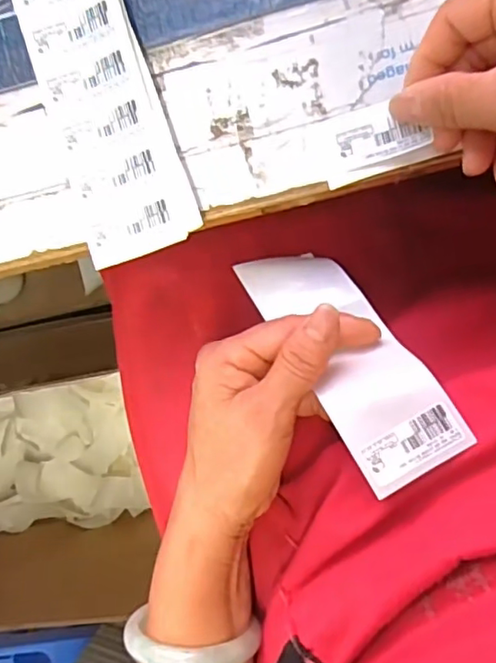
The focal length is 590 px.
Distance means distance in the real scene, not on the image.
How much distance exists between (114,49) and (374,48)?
12.9 centimetres

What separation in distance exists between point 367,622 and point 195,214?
19.9 cm

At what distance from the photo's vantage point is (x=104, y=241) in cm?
29.7

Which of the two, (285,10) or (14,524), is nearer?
(285,10)

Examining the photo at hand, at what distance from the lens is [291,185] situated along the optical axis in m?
0.292

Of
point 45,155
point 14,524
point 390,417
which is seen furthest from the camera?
point 14,524

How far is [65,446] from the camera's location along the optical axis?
1050mm

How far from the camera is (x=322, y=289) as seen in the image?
1.046ft

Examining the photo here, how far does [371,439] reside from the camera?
27.0 cm

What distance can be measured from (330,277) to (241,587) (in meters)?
0.170

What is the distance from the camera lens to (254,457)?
0.271 m

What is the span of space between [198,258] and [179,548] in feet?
0.575

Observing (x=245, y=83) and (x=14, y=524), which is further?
(x=14, y=524)

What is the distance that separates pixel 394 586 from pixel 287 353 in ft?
0.353

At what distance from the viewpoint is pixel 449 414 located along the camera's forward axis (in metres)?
0.267

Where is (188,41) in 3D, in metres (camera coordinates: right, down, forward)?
(-0.031, -0.149, 0.296)

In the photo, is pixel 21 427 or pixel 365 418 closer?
pixel 365 418

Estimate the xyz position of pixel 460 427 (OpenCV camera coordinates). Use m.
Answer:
(0.096, 0.043, 0.265)

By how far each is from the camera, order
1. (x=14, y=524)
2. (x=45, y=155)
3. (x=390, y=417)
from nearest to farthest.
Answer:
1. (x=390, y=417)
2. (x=45, y=155)
3. (x=14, y=524)

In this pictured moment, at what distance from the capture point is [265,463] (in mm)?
272

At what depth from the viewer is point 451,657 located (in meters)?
0.220

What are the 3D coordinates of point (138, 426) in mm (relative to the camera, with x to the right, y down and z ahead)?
(-74, 64, 398)

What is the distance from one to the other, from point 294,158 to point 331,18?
2.79 inches
